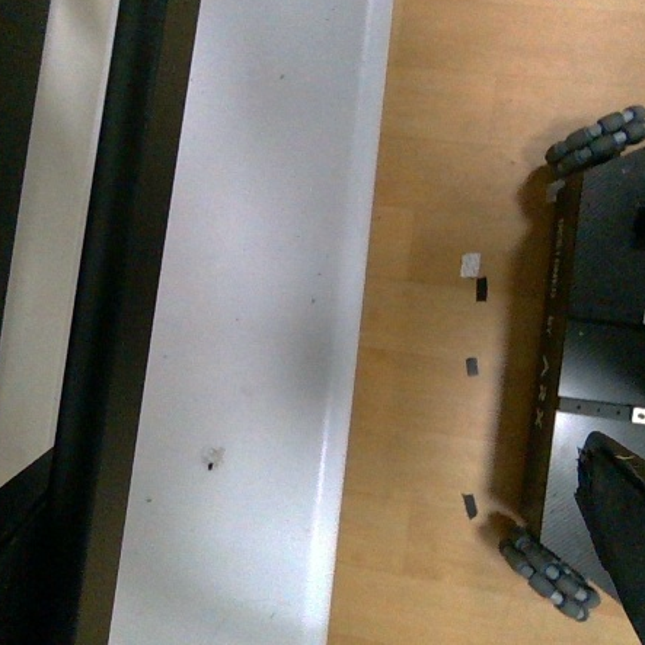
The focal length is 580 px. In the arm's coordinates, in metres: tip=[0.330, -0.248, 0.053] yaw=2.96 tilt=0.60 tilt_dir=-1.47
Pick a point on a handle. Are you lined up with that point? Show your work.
Handle: at (131, 238)
Where the gripper would land if lowered straight down: (380, 346)
Error right in the picture ≈ -0.024 m
Error up in the picture ≈ 0.028 m
Picture right, in the arm's axes = (cos(yaw), sin(yaw)) = (cos(2.96), sin(2.96)) = (-0.984, 0.181)
Picture up, in the arm's axes = (-sin(yaw), cos(yaw)) = (-0.181, -0.984)
Move = error right · picture right + error up · picture up = -0.024 · (-0.984, 0.181) + 0.028 · (-0.181, -0.984) = (0.019, -0.032) m
New position = tip + move = (0.330, -0.248) + (0.019, -0.032) = (0.349, -0.280) m
Distance to move = √(0.019² + (-0.032)²) = 0.037 m
Lined up (within 0.02 m)? 0.037 ≥ 0.02, so no
